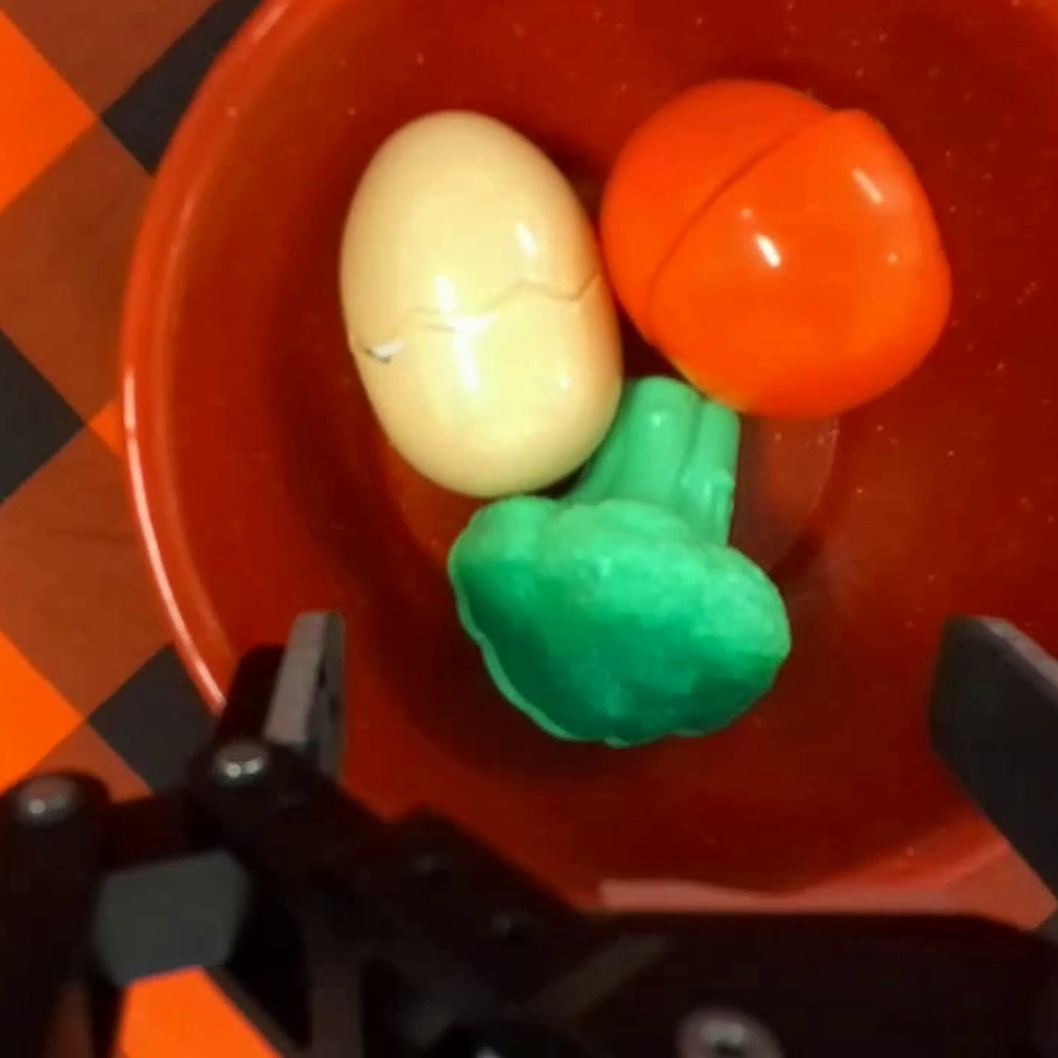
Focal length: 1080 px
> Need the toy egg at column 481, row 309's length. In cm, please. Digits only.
6.4
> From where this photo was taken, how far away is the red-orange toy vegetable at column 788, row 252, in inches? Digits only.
6.2
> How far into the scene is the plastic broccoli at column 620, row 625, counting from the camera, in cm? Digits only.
16.6
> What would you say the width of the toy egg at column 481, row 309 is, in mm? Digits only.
42
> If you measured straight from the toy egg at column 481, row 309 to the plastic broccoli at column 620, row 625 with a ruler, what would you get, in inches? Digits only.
2.1
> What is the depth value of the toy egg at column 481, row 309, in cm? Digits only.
16.7
